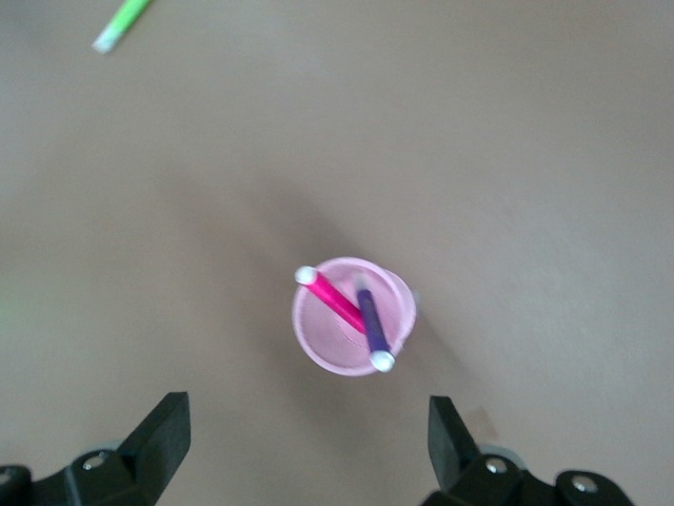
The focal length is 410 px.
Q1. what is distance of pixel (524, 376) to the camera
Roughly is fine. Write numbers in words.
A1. Thirty-six centimetres.

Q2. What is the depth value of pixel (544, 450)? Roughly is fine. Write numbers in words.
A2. Thirty-six centimetres.

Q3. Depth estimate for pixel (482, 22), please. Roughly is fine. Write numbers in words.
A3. Thirty-nine centimetres.

